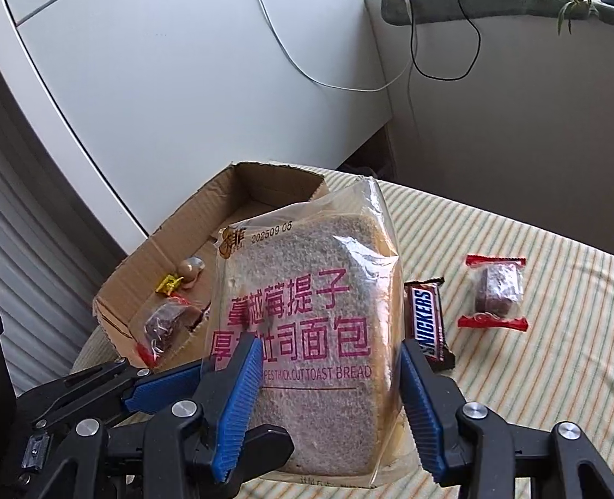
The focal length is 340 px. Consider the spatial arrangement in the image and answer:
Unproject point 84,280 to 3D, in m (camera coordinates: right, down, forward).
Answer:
(-0.389, 0.050, 0.492)

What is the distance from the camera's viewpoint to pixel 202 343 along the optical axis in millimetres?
252

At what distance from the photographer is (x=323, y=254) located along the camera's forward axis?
0.12 m

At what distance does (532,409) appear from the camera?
0.579ft

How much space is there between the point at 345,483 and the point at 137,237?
41.8cm

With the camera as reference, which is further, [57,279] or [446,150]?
[446,150]

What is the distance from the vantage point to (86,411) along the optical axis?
0.12m

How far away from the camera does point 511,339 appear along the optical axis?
21.8cm

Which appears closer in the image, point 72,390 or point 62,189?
point 72,390

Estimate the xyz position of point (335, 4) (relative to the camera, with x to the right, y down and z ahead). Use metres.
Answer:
(0.048, -0.477, 0.523)

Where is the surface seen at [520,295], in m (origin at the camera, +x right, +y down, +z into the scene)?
(0.154, 0.032, 0.206)

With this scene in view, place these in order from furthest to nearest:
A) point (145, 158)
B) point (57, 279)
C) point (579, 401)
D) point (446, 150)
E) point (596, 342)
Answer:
point (446, 150)
point (57, 279)
point (145, 158)
point (596, 342)
point (579, 401)

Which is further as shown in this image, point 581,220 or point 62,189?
point 581,220

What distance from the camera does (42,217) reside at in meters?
0.41

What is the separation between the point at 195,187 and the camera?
47.2 cm

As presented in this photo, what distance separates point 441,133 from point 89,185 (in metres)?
0.69

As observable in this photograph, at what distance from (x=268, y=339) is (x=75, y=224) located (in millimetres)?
498

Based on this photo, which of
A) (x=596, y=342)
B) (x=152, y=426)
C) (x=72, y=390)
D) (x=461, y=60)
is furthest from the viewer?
(x=461, y=60)

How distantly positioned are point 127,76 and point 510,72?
62.1 cm

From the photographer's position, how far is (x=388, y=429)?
0.09m

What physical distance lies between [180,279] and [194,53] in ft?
1.01

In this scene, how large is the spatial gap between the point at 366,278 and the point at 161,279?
0.34m

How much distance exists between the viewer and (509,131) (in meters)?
0.56
